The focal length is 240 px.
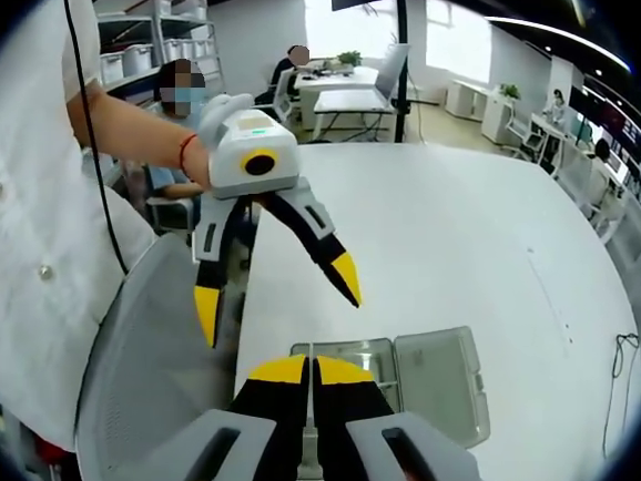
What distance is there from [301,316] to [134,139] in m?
0.331

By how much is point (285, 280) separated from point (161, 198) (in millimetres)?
854

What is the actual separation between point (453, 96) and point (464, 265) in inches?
183.49

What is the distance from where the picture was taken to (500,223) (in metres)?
0.429

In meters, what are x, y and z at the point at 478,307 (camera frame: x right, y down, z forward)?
(0.251, 0.102, 0.299)

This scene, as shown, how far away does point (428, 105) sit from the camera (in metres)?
3.869

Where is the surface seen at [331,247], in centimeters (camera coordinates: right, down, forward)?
(0.9, 0.6, 20.7)

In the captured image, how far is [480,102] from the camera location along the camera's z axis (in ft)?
10.016

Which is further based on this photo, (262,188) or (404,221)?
(404,221)

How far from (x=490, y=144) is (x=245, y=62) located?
386.1 centimetres

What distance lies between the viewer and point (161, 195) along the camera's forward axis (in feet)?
2.757

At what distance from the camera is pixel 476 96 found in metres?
3.059

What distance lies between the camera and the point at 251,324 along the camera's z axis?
1.006 feet

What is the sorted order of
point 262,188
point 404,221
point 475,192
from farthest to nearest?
point 475,192, point 404,221, point 262,188

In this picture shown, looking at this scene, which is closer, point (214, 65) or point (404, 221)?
point (404, 221)

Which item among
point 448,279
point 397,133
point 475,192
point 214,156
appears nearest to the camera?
point 214,156

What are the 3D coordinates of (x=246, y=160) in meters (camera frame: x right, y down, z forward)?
(-0.052, -0.058, 0.154)

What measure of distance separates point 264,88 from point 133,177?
9.987ft

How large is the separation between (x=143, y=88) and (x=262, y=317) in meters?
2.862

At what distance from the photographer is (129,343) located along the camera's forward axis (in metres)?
0.173

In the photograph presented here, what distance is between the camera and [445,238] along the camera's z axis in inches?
15.86

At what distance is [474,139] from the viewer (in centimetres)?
270.2
